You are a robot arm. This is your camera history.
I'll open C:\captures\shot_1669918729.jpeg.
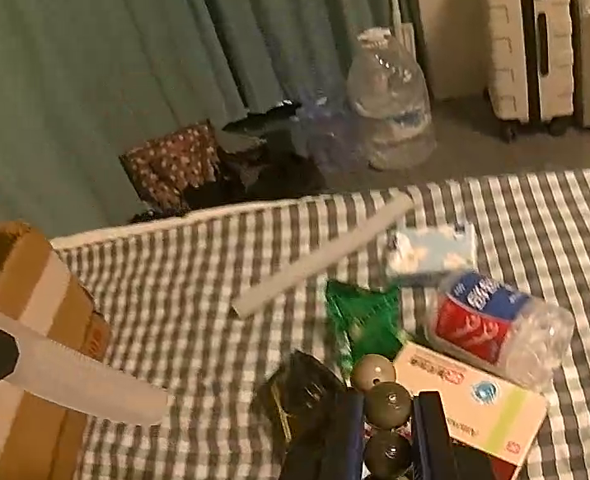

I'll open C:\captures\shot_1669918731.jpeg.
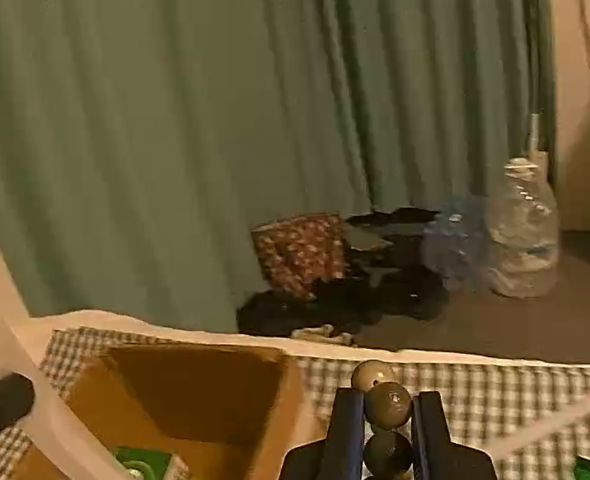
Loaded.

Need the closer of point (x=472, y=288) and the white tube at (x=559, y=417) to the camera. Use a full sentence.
Out of point (x=472, y=288) and the white tube at (x=559, y=417), closest to the camera is the white tube at (x=559, y=417).
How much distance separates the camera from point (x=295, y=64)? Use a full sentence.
Looking through the camera, point (x=295, y=64) is about 1.816 m away.
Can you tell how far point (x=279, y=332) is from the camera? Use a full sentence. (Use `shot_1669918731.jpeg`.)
Looking through the camera, point (x=279, y=332) is about 1.532 m away.
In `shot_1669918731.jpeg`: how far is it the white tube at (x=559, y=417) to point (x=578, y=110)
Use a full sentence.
As the crow flies, the white tube at (x=559, y=417) to point (x=578, y=110) is 1.588 m.
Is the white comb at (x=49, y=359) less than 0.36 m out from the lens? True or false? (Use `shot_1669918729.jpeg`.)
true
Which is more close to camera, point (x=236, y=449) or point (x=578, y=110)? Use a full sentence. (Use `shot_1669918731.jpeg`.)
Weighing point (x=236, y=449) against point (x=578, y=110) for camera distance, the nearer is point (x=236, y=449).
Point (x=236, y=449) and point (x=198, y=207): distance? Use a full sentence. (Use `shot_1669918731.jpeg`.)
The distance from point (x=236, y=449) to point (x=198, y=207) is 0.932 m.
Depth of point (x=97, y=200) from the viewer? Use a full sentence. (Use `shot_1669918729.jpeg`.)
The distance between the camera and point (x=97, y=200) comes out to 1.428 m.
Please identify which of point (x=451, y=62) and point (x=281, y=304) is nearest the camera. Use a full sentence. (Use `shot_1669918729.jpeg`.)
Out of point (x=451, y=62) and point (x=281, y=304), closest to the camera is point (x=281, y=304).
